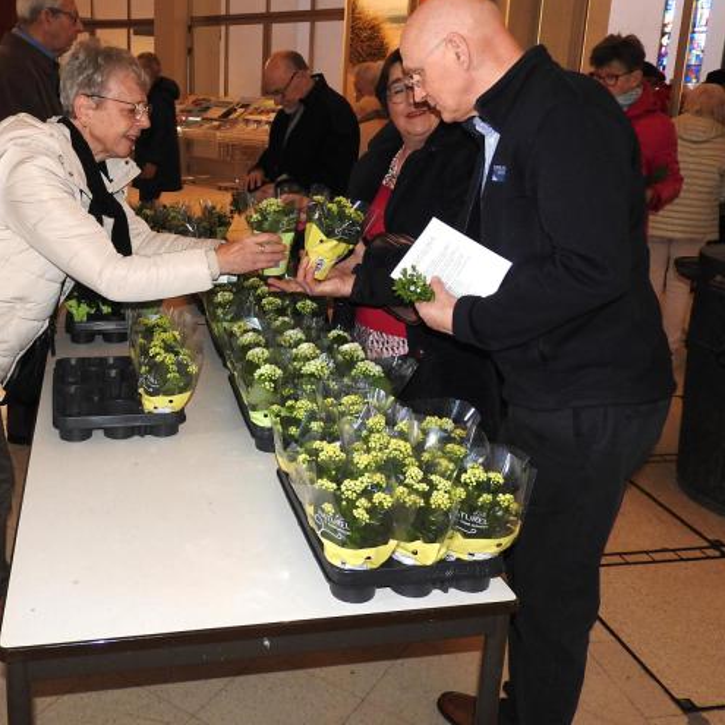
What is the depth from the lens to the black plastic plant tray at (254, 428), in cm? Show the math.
Edge pixels: (233, 375), (271, 453)
Physical size parallel to the image plane ~ 19.6 cm
Apparent size = sqrt((271 - 233)**2 + (453 - 375)**2) = 87 px
Focal length ~ 850 px
Distance = focal length * physical size / apparent size = 850 * 19.6 / 87 = 191.5 cm
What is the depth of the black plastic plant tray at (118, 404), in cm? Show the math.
Edge pixels: (52, 418), (185, 413)
Physical size parallel to the image plane ~ 31.0 cm
Apparent size = sqrt((185 - 52)**2 + (418 - 413)**2) = 133 px
Distance = focal length * physical size / apparent size = 850 * 31.0 / 133 = 198.1 cm
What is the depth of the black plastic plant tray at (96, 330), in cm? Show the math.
Edge pixels: (64, 329), (129, 328)
Physical size parallel to the image plane ~ 21.0 cm
Apparent size = sqrt((129 - 64)**2 + (329 - 328)**2) = 65 px
Distance = focal length * physical size / apparent size = 850 * 21.0 / 65 = 274.6 cm
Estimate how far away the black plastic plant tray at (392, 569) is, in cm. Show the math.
Edge pixels: (280, 484), (503, 572)
Physical size parallel to the image plane ~ 40.3 cm
Apparent size = sqrt((503 - 280)**2 + (572 - 484)**2) = 240 px
Distance = focal length * physical size / apparent size = 850 * 40.3 / 240 = 142.7 cm
